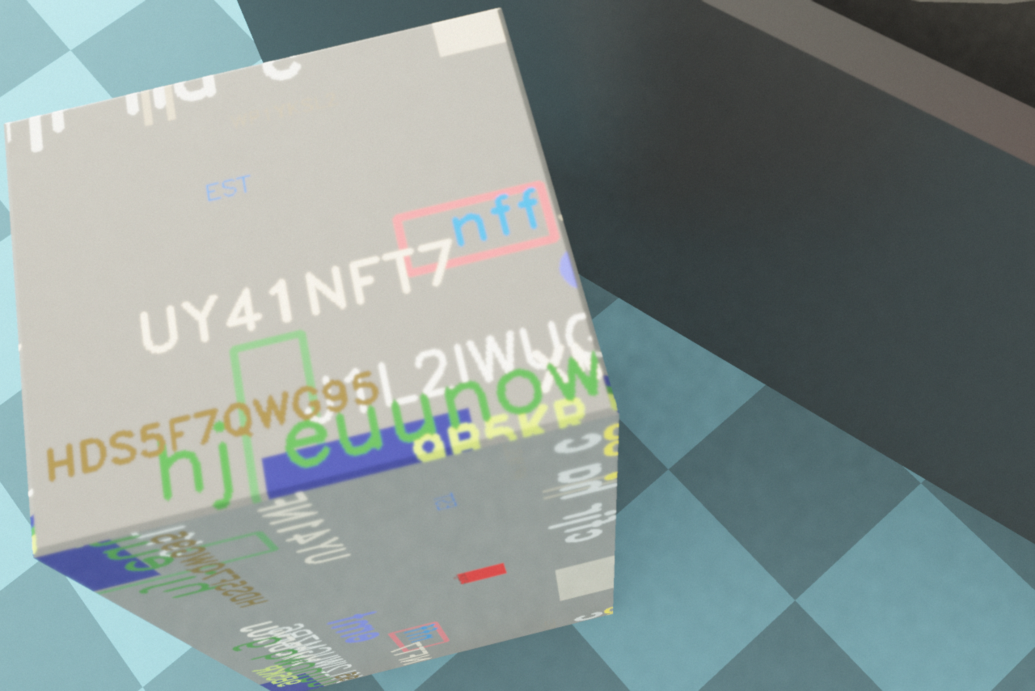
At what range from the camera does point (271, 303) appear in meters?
0.161

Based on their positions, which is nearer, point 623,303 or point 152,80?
point 623,303

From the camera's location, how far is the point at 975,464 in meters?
0.255

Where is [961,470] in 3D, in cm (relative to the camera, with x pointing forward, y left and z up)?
(26.1, -9.6, -2.7)

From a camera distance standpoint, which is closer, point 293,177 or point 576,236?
point 293,177

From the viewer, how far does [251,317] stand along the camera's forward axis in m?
0.160

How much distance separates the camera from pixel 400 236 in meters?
0.164

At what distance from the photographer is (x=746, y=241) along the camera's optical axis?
23.8cm

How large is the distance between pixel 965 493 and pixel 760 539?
47 millimetres

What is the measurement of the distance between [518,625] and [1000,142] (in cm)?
13.9

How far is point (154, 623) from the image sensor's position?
0.189 m

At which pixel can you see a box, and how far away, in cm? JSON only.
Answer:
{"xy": [314, 359], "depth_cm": 15.7}

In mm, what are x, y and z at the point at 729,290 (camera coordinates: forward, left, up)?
(259, -46, 12)

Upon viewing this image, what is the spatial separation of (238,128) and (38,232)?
0.031m

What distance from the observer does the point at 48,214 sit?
0.169 metres

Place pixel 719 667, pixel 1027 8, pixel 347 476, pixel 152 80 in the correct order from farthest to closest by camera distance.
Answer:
1. pixel 152 80
2. pixel 719 667
3. pixel 1027 8
4. pixel 347 476

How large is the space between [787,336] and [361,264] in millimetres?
126

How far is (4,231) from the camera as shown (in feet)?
1.048
